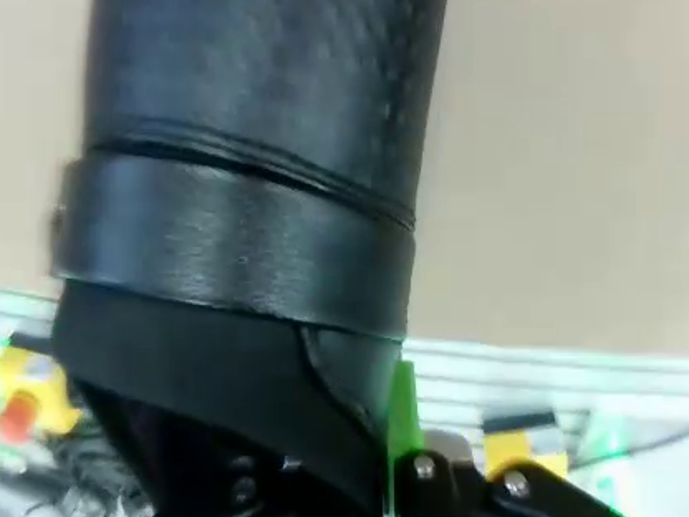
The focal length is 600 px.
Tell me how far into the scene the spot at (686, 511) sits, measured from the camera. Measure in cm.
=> 47.4 cm
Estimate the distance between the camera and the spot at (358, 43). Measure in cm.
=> 9.2 cm
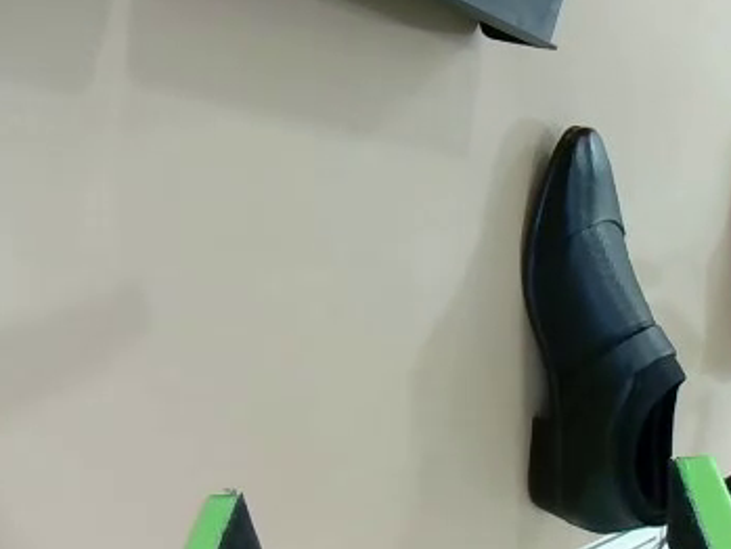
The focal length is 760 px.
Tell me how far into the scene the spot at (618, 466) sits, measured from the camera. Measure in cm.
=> 44.5 cm
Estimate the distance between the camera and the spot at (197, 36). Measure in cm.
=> 33.3 cm
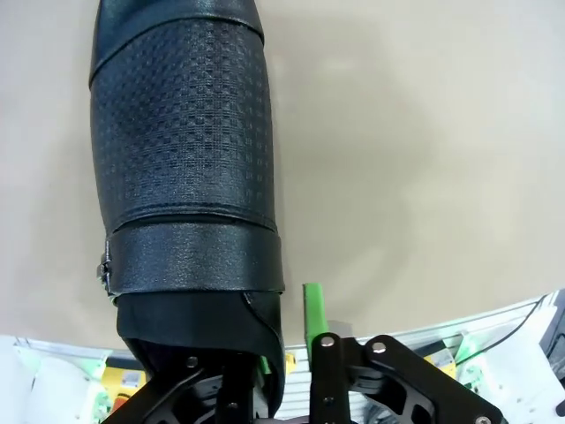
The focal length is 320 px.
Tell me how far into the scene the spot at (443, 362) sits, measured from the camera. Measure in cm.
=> 42.0 cm
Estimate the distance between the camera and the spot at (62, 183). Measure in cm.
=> 16.8 cm
